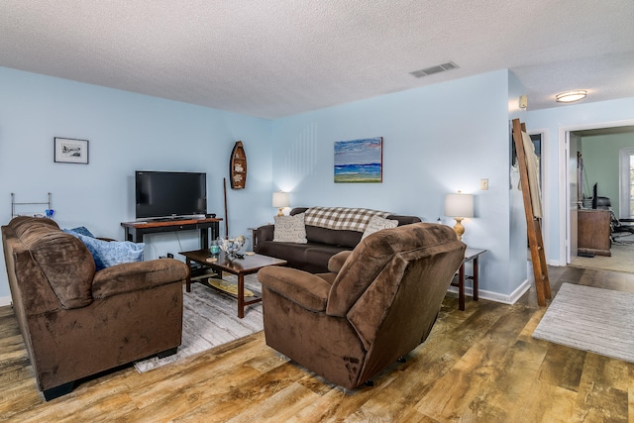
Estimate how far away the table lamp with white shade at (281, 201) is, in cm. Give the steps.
Endpoints: (281, 190), (281, 216)
Physical span ≈ 41.2 cm
Apparent span = 216 - 190 = 26 px
Focal length ≈ 350 px
Depth = focal length · physical span / apparent span = 350 · 41.2 / 26 = 554.6 cm
